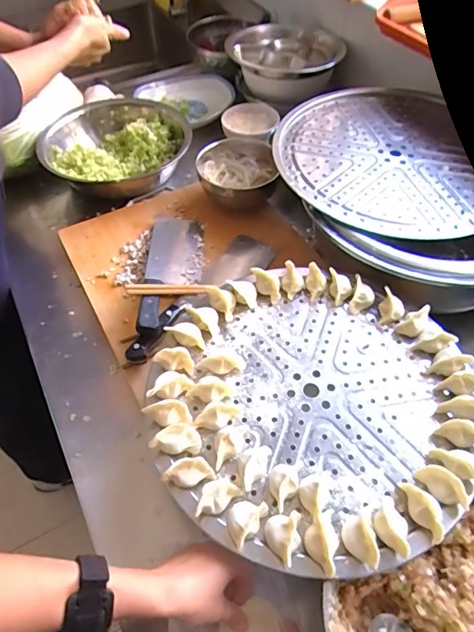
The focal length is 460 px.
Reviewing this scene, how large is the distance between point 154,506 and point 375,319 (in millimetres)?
357

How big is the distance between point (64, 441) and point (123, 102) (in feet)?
2.440

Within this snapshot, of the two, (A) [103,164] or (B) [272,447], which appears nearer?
(B) [272,447]

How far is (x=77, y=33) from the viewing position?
66.8 cm

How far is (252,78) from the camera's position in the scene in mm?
1037

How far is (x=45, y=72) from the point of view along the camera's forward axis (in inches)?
25.43

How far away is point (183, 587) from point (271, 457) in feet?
0.467

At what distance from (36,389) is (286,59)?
86.5 cm

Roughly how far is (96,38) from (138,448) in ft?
2.006

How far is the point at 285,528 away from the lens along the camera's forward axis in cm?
41.1

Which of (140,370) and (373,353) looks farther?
(140,370)

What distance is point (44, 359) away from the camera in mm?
662

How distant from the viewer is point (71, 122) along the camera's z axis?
3.074 ft

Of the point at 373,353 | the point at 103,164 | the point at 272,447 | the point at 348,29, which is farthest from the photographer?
the point at 348,29

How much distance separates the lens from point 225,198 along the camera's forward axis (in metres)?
0.812

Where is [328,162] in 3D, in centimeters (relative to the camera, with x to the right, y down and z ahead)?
(14.4, -24.0, 71.9)

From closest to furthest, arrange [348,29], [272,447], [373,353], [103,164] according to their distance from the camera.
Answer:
[272,447] → [373,353] → [103,164] → [348,29]

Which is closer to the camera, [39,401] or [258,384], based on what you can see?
[258,384]

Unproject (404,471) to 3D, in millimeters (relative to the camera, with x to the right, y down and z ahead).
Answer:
(169, 157, 465)

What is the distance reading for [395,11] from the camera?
82.5 centimetres

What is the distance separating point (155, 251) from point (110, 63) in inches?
51.74

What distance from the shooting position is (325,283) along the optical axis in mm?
605

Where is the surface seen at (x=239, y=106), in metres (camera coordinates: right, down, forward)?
(0.006, -0.476, 1.044)
